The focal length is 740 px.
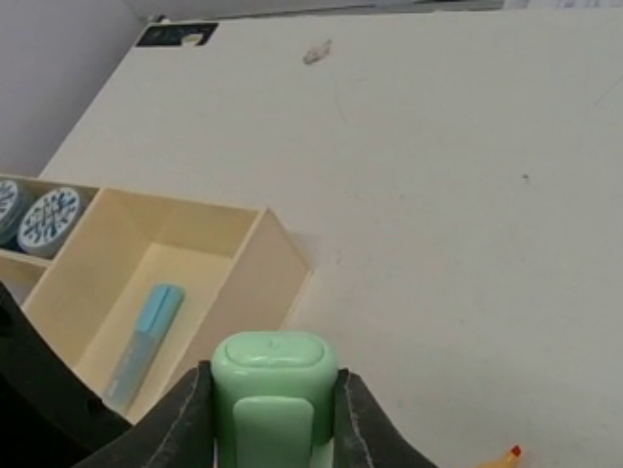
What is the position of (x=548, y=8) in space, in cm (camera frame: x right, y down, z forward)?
(18.5, -17.5, 59.8)

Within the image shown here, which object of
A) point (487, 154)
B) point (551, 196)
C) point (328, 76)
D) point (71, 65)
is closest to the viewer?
point (551, 196)

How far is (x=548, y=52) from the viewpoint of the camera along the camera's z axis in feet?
1.86

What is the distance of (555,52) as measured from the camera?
565 mm

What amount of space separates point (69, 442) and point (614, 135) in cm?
43.6

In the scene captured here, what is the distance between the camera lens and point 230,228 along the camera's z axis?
534 mm

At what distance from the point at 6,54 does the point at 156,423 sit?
0.76 meters

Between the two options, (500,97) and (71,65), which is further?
(71,65)

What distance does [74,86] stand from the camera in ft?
2.81

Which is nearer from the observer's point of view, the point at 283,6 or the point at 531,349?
the point at 531,349

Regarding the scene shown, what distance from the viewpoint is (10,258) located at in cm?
57.4

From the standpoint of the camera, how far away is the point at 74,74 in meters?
0.85

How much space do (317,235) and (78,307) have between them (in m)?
0.19

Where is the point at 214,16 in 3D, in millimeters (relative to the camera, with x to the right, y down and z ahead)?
(-108, -241, 855)

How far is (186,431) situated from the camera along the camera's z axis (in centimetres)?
10.9

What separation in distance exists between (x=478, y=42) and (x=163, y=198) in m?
0.28

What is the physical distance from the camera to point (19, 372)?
154 millimetres

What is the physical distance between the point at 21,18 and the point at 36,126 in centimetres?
11.0

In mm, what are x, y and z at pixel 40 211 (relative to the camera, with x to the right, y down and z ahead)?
(-216, -17, 595)

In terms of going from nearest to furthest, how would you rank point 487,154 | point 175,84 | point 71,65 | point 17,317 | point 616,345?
point 17,317, point 616,345, point 487,154, point 175,84, point 71,65

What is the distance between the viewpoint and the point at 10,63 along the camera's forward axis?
0.79 metres

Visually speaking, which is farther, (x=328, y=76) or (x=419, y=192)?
(x=328, y=76)

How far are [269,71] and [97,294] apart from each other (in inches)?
10.47
